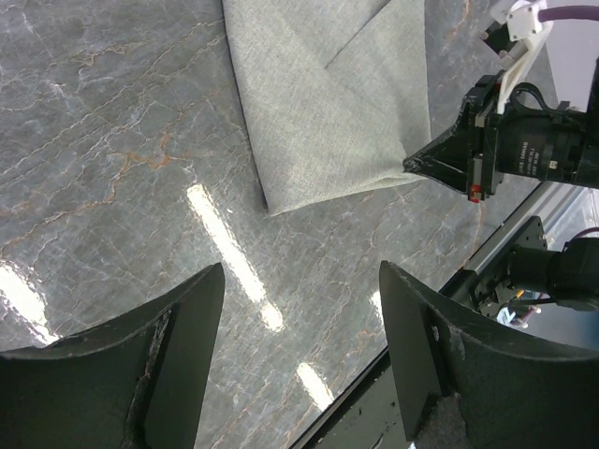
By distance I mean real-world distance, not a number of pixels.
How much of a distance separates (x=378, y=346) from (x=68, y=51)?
397 millimetres

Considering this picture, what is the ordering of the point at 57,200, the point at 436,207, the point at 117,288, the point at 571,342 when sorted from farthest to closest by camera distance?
1. the point at 571,342
2. the point at 436,207
3. the point at 117,288
4. the point at 57,200

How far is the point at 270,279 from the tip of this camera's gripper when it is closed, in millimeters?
198

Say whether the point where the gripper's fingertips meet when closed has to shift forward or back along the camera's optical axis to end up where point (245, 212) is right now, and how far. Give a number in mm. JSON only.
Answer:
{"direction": "forward", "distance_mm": 176}

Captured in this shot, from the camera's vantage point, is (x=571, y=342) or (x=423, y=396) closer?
(x=423, y=396)

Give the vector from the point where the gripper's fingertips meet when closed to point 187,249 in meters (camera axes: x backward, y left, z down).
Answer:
(-0.151, 0.094, 0.000)

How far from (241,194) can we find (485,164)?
213 mm

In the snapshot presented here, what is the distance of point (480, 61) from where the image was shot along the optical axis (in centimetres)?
49.6

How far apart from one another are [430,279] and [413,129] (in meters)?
0.187

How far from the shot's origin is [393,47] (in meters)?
0.403

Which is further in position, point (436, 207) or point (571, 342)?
point (571, 342)

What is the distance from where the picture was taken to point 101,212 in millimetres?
265

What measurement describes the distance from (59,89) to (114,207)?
0.086 meters

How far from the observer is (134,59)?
10.63 inches

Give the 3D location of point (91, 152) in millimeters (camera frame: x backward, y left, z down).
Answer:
(-259, 152, -52)

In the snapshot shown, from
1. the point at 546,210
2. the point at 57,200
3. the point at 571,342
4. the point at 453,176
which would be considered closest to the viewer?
the point at 57,200

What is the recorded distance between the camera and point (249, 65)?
31.8 centimetres

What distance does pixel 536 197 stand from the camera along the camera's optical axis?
0.593 metres

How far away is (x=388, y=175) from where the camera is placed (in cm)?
40.4

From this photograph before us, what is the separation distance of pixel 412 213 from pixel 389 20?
217 millimetres

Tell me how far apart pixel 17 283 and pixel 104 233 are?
2.40 inches

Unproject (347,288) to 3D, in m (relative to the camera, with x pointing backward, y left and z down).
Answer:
(-0.392, -0.046, 0.067)

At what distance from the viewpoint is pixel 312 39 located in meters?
0.351

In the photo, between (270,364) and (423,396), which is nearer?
(423,396)

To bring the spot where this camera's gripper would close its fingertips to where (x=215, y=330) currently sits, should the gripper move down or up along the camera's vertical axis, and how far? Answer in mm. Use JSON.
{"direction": "down", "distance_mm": 20}

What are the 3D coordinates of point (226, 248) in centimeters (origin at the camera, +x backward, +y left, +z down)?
(-31.7, 6.8, 1.9)

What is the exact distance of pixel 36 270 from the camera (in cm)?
24.6
